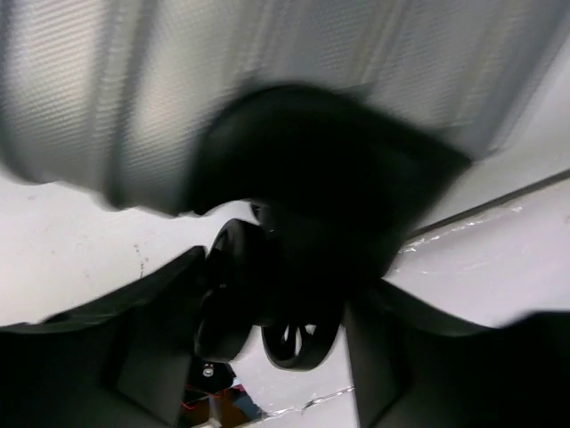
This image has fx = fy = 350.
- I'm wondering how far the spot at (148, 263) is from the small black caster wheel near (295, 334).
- 216 mm
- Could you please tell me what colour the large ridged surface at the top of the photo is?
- The ridged surface is silver-grey.
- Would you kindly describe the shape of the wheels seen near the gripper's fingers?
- The wheels are round.
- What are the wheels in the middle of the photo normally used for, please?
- Rolling something along
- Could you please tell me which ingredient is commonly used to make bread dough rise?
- Yeast
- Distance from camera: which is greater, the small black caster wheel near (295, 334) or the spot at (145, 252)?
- the spot at (145, 252)
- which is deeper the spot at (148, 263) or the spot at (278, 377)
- the spot at (278, 377)
